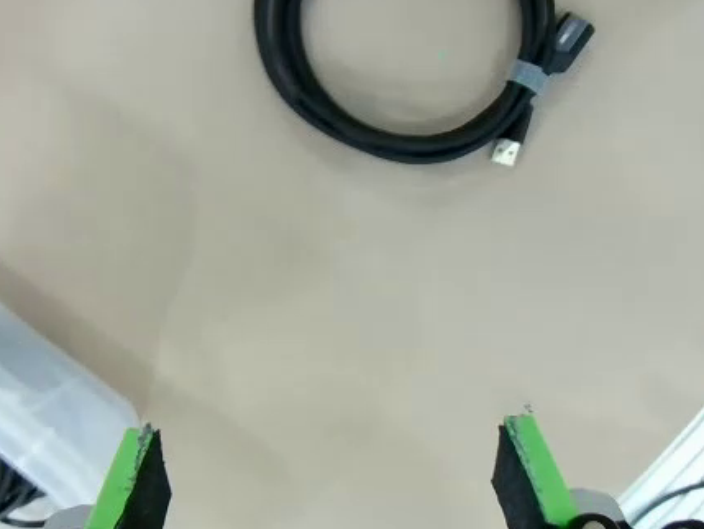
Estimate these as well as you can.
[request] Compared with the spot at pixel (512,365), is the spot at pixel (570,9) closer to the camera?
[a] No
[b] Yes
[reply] [b] Yes
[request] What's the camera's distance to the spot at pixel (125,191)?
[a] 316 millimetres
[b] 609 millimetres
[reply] [a] 316 millimetres
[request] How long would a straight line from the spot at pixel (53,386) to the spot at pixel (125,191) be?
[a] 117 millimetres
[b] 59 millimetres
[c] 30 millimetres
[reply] [a] 117 millimetres
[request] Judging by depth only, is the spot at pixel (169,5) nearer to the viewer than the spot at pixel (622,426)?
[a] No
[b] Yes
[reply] [b] Yes
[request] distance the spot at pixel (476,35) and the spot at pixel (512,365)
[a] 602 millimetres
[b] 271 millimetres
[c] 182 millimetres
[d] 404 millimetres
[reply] [c] 182 millimetres
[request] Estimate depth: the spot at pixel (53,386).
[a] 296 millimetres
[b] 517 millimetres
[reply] [a] 296 millimetres
